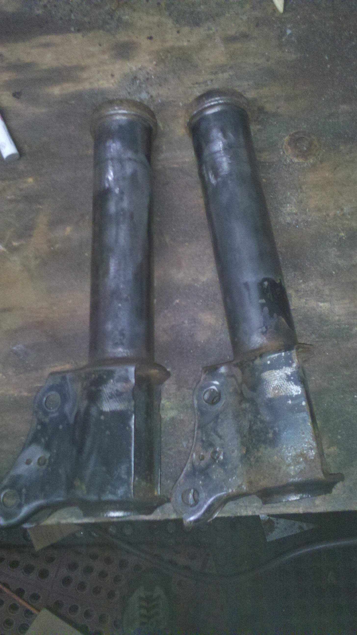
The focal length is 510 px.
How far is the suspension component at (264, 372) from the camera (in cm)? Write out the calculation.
Edges: (199, 97), (302, 498)
Actual size: about 34.2 cm
Apparent size = sqrt((302 - 199)^2 + (498 - 97)^2) = 414 px
Distance = focal length * actual size / apparent size = 510 * 34.2 / 414 = 42.1 cm
